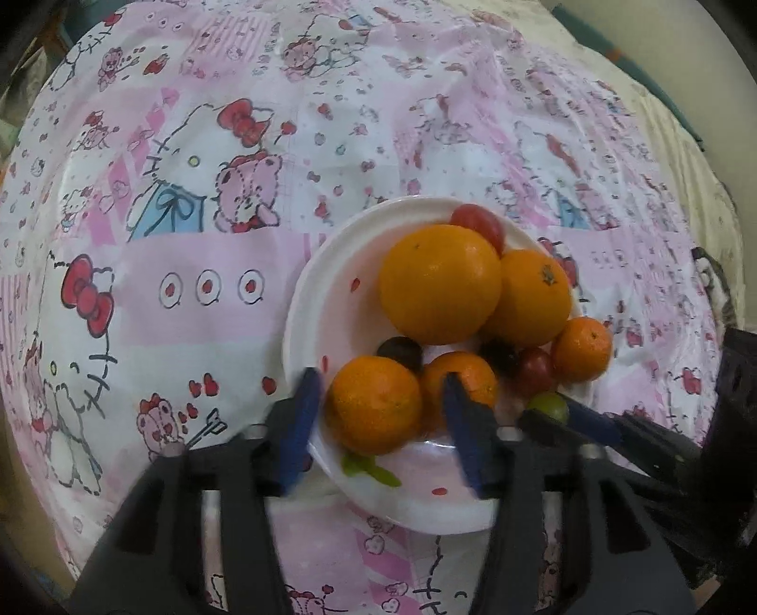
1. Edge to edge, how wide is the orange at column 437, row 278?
approximately 6 cm
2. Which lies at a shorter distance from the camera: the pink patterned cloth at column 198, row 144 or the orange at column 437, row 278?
the orange
